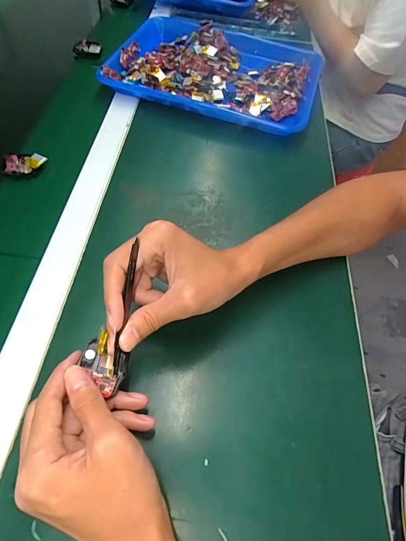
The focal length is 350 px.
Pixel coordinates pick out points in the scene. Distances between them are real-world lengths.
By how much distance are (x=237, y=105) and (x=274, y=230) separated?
11.73 inches

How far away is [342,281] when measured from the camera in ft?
1.282

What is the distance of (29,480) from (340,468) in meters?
0.232

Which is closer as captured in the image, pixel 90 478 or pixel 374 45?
pixel 90 478

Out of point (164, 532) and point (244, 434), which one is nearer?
point (164, 532)

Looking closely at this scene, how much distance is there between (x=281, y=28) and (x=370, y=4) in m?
0.163

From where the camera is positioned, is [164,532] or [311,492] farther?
[311,492]

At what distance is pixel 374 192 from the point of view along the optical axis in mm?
387

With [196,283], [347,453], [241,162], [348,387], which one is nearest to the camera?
[196,283]

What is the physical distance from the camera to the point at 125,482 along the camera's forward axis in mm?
219

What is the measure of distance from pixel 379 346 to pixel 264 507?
0.983m

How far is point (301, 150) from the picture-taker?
0.509 metres

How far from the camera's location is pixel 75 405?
0.250m

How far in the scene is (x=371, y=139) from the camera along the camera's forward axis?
0.824 metres

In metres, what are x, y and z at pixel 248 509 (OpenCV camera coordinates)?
(0.034, 0.181, 0.278)

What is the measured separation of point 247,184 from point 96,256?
0.221 m

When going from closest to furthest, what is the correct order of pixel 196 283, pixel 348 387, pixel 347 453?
pixel 196 283
pixel 347 453
pixel 348 387

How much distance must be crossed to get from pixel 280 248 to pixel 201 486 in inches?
8.21

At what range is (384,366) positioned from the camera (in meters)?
1.089

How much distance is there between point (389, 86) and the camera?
751 mm

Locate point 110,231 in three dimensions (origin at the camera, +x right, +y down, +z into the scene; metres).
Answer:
(-0.110, -0.047, 0.406)

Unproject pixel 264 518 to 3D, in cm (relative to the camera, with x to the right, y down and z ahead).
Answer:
(4.6, 18.6, 27.6)

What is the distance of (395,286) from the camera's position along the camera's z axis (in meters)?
1.211
